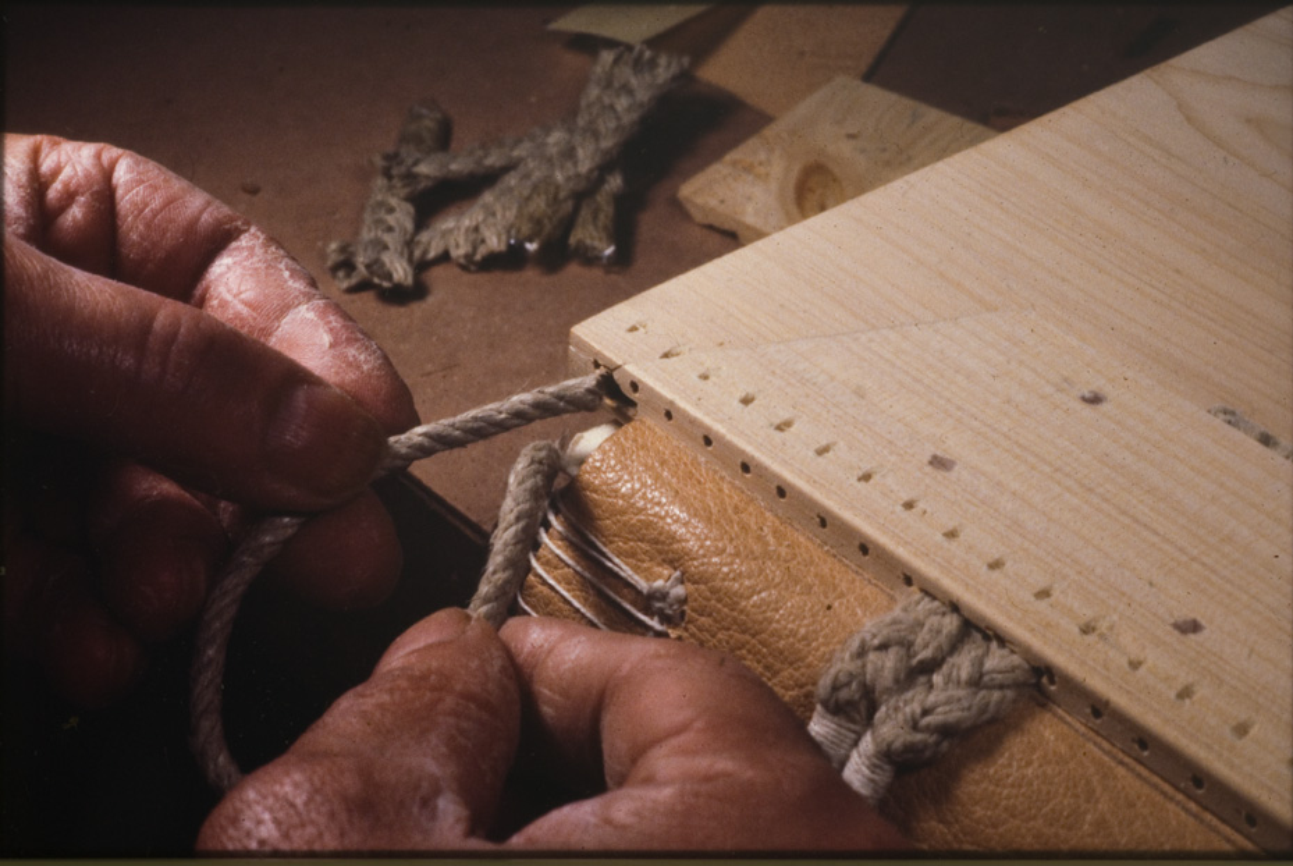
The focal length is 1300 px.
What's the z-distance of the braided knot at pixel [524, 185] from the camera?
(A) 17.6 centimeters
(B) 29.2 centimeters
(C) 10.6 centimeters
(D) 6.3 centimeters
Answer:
B
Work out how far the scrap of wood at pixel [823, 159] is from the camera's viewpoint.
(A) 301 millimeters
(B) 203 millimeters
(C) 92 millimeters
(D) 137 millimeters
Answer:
A
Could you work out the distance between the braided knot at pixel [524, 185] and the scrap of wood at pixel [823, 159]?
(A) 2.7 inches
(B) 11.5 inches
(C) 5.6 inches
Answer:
A
